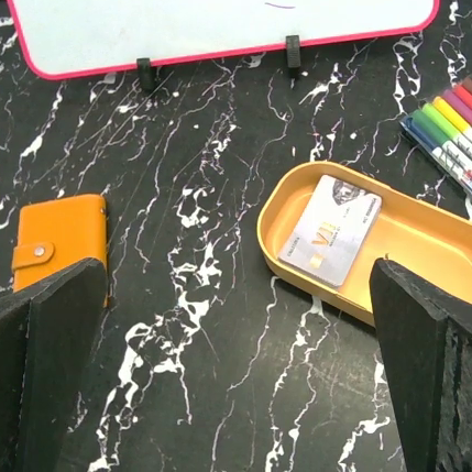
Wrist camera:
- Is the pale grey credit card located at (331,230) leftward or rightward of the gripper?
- Right.
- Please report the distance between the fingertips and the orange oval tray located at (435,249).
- 292mm.
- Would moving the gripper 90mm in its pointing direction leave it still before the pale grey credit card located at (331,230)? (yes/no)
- Yes.
